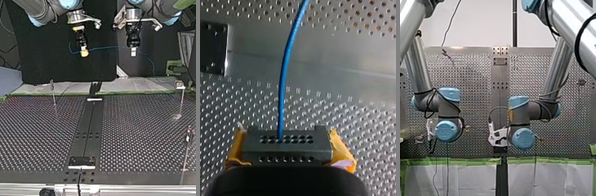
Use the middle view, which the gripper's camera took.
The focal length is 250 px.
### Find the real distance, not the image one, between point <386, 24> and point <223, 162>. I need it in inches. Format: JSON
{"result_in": 16.8}

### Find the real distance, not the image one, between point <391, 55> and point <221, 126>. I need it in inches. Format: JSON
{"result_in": 14.1}

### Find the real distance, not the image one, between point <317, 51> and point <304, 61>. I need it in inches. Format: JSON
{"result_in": 1.2}

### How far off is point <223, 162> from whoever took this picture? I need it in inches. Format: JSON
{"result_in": 20.9}

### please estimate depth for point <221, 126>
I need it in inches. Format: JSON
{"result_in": 20.1}

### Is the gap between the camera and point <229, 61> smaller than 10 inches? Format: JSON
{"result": false}

